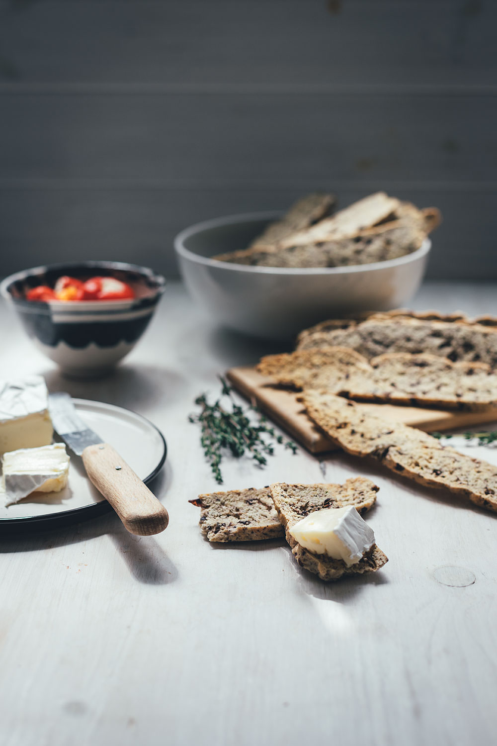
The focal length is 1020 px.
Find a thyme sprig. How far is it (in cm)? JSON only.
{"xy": [234, 431], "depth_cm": 76.8}
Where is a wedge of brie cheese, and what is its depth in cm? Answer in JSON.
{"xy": [334, 534], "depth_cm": 59.8}
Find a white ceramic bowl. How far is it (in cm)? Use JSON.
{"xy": [284, 286], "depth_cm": 88.9}
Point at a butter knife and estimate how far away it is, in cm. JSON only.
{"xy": [108, 471], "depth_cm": 65.3}
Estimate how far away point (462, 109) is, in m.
1.18
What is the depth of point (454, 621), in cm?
58.3
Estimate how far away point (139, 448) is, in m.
0.72
